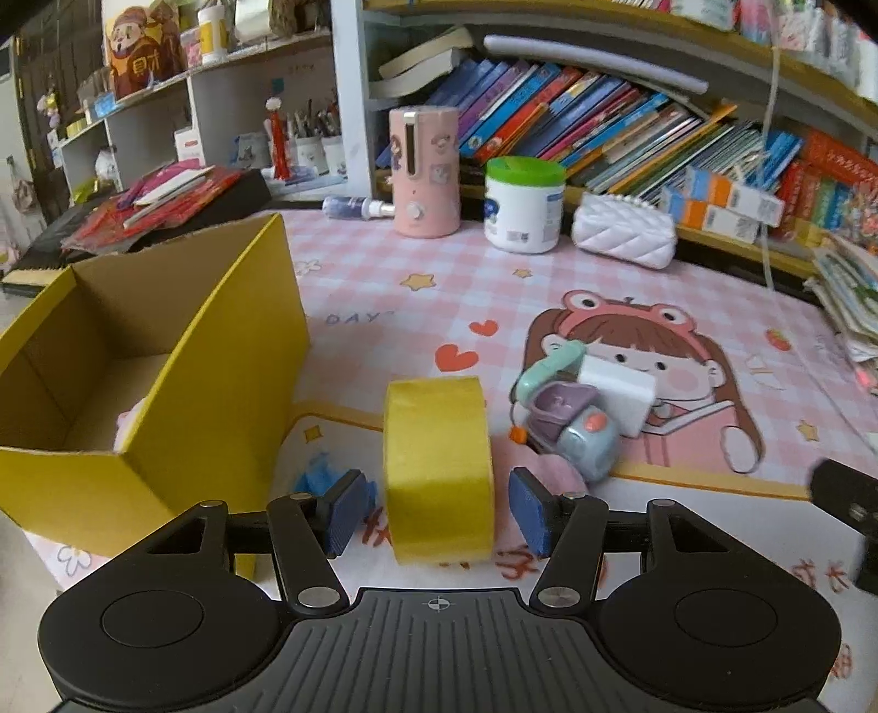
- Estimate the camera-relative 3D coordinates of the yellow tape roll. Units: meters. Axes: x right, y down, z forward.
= [-0.002, 0.027, 0.163]
